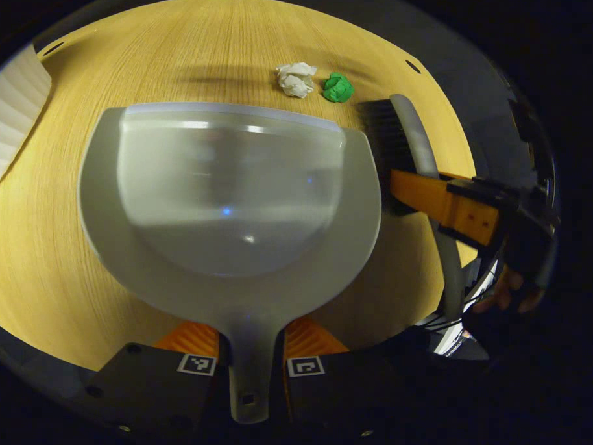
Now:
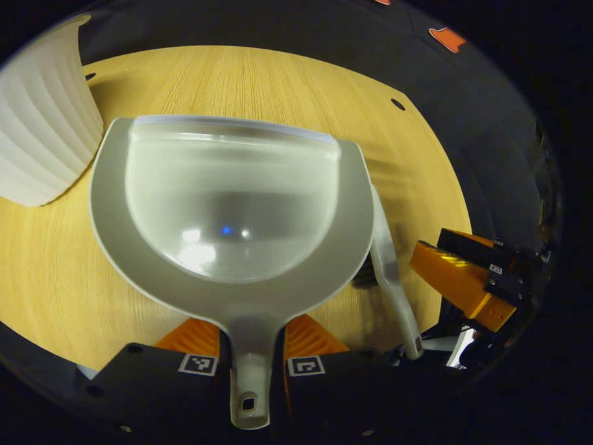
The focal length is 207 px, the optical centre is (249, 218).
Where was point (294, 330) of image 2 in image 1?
on the gripper
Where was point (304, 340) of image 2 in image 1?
on the gripper
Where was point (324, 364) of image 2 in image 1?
on the gripper
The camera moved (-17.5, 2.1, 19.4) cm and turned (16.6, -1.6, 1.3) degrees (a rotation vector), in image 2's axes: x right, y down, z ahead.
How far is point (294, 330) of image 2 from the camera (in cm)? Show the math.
Match in image 1: it moves with the camera, so can't triangulate
Depth ≈ 9.3 cm
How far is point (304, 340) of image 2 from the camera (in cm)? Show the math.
Match in image 1: it moves with the camera, so can't triangulate
Depth ≈ 8.3 cm
